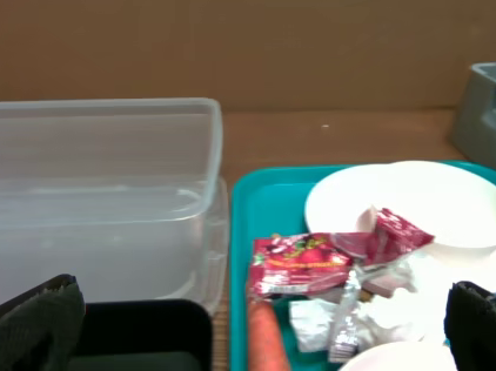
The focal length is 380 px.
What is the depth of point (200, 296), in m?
0.29
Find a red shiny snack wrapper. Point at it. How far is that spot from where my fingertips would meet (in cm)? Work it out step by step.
Where the fingertips would meet: pixel (261, 295), depth: about 9.5 cm
Red shiny snack wrapper: pixel (302, 263), depth: about 29.4 cm
Ahead = object depth - fingertip depth = 29.4 - 9.5 = 19.9 cm
Right of the fingertips: about 2.9 cm
Down from the fingertips: about 4.5 cm
Total distance = sqrt(ahead^2 + right^2 + down^2) = sqrt(19.9^2 + 2.9^2 + 4.5^2) = 20.6 cm
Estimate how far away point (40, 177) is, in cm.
41.5
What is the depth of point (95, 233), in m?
0.23
